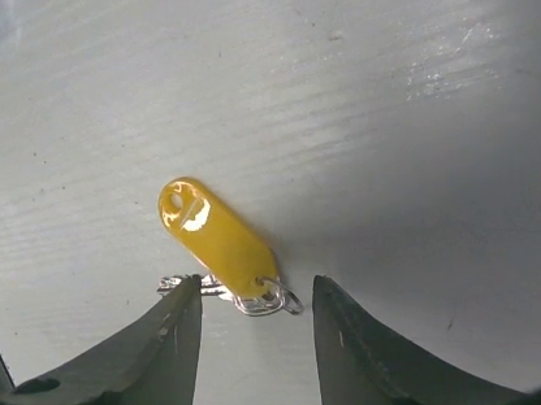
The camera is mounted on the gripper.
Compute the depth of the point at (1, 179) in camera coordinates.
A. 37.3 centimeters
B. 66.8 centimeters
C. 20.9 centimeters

C.

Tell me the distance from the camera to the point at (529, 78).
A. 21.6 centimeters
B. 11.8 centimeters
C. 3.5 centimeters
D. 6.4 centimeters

B.

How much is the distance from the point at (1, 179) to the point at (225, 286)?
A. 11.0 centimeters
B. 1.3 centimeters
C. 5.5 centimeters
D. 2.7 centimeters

A.

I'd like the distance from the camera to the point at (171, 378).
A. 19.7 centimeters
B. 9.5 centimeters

B.

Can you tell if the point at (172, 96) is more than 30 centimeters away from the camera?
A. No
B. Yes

A.

